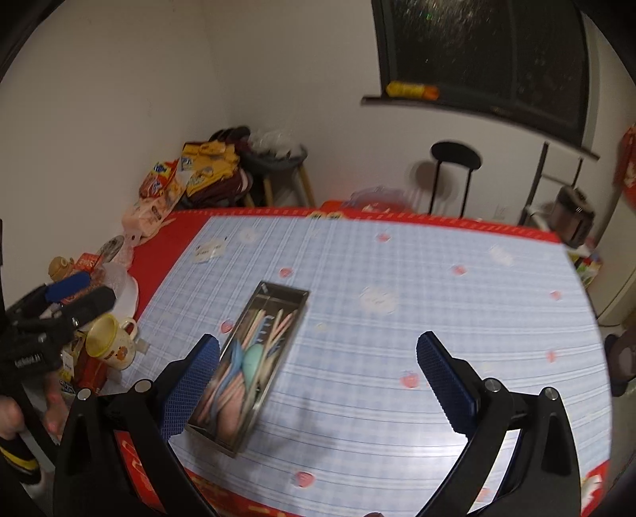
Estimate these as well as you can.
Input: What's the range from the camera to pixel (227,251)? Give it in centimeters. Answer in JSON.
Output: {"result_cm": 57}
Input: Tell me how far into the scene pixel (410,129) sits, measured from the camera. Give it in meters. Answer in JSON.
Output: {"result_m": 1.02}
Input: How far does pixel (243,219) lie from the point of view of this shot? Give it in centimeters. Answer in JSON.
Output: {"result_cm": 65}
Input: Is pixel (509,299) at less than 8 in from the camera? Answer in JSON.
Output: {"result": false}
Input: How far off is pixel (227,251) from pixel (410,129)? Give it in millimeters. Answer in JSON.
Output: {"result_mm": 1036}
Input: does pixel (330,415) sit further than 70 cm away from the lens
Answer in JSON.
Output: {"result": false}
